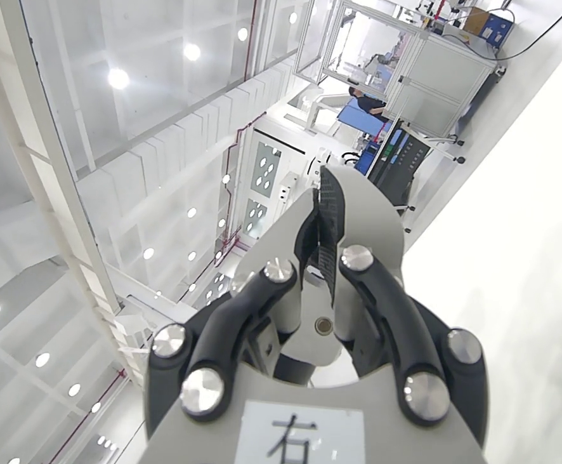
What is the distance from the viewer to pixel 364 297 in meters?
0.094

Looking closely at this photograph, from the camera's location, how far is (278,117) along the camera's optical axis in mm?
6304

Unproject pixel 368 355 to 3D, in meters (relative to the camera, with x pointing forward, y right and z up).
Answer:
(0.099, 0.028, -0.038)

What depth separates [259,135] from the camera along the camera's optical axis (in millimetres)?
6398

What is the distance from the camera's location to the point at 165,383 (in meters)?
0.085

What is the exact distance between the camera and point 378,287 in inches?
3.68

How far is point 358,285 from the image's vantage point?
0.096m

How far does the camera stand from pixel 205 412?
7.2cm

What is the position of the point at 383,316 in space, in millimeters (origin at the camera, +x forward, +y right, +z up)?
(87, 29, -23)

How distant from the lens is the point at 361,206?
0.114 meters

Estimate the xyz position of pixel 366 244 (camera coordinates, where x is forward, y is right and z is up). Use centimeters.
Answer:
(10.6, 3.0, -0.4)

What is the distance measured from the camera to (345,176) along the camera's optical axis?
0.416 ft
